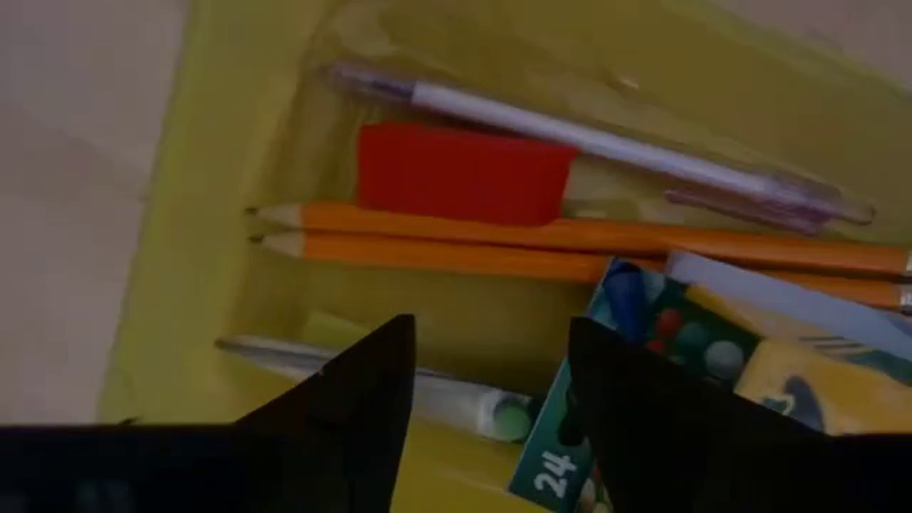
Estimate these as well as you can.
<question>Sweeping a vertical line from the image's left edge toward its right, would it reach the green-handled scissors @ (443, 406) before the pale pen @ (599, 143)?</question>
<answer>Yes</answer>
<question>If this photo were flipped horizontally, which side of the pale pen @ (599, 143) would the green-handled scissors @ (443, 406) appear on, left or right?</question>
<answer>Right</answer>
